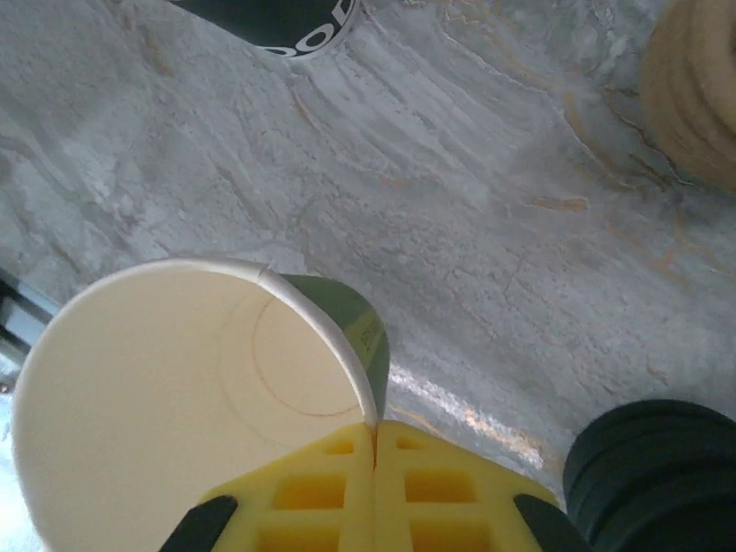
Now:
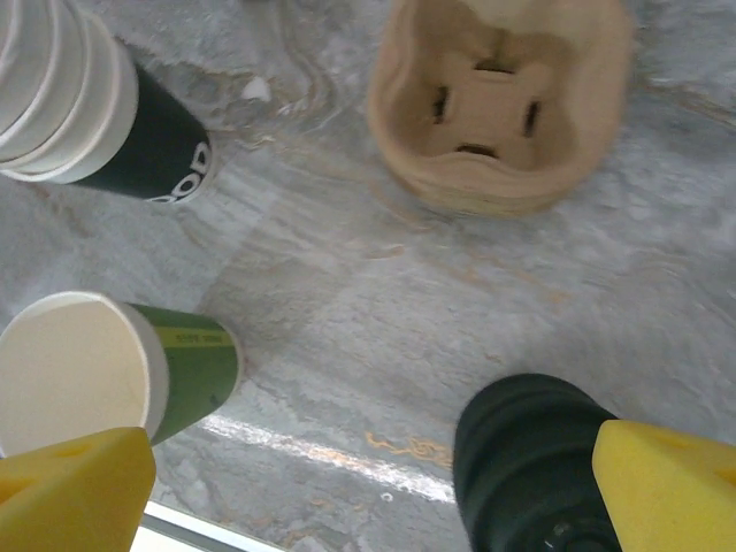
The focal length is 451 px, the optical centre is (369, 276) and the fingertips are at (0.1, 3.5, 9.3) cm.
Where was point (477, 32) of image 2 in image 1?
out of view
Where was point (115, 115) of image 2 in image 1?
out of view
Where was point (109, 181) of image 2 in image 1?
[212, 7]
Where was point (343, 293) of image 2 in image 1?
[486, 240]
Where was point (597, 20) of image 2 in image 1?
out of view
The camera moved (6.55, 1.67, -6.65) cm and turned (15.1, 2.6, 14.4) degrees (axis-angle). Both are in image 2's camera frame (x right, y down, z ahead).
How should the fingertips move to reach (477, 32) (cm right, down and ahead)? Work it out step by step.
In image 1: out of view, so can't triangulate
Depth ≈ 22.1 cm
Right of the camera ≈ 5.4 cm
Down from the camera ≈ -12.1 cm
From the fingertips = (right, down, depth) - fingertips = (5.4, -12.1, 22.1) - (0.1, 3.5, 9.3) = (5.3, -15.6, 12.8) cm
Between the fingers? no
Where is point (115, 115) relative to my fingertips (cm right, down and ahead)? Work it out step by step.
In image 1: out of view, so can't triangulate
Depth ≈ 20.9 cm
Right of the camera ≈ -11.9 cm
Down from the camera ≈ -7.6 cm
From the fingertips = (right, down, depth) - fingertips = (-11.9, -7.6, 20.9) - (0.1, 3.5, 9.3) = (-12.0, -11.1, 11.6) cm
Between the fingers? no
